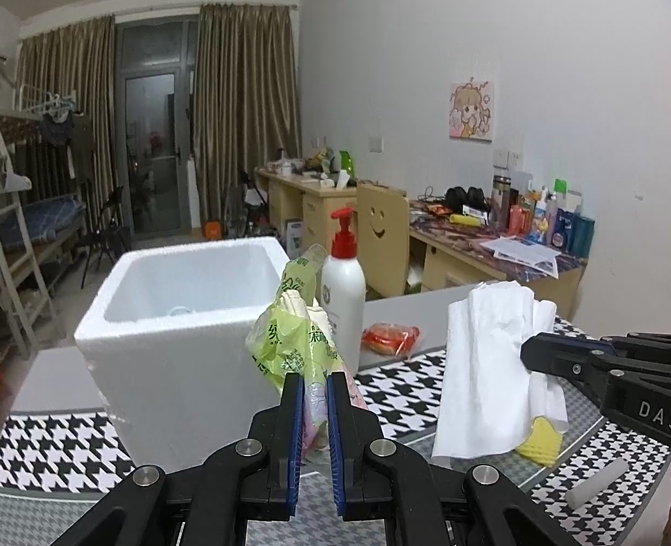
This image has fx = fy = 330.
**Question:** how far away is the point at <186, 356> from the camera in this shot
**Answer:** 0.20 meters

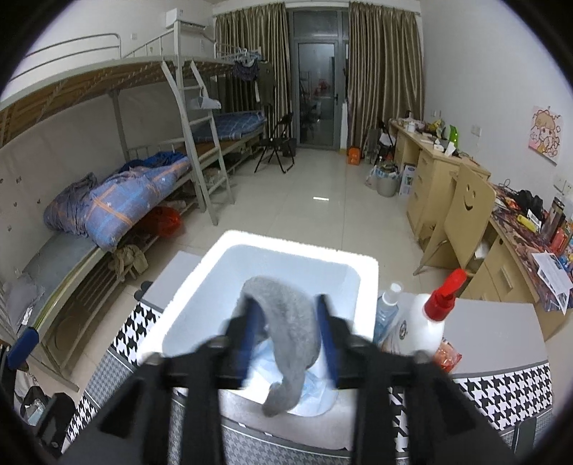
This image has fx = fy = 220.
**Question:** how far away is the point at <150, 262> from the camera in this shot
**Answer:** 1.49 meters

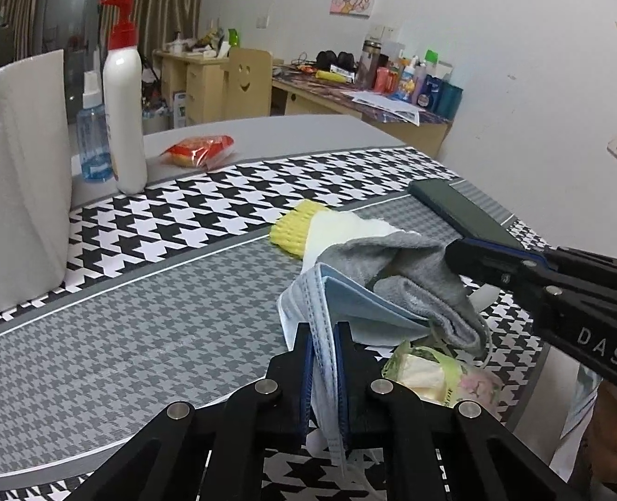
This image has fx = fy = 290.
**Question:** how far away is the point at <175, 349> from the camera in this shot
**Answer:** 0.15 meters

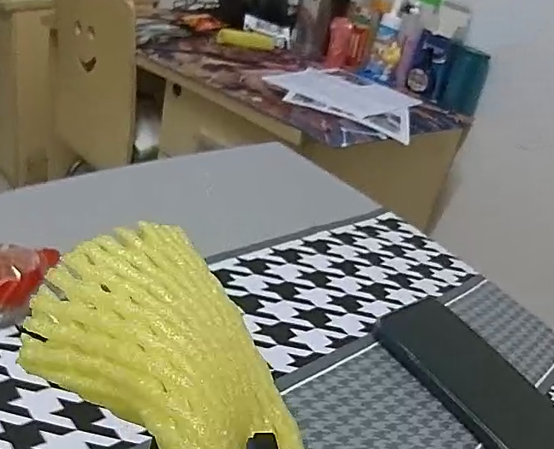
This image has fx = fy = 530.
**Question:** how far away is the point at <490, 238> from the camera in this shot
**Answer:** 1.15 meters

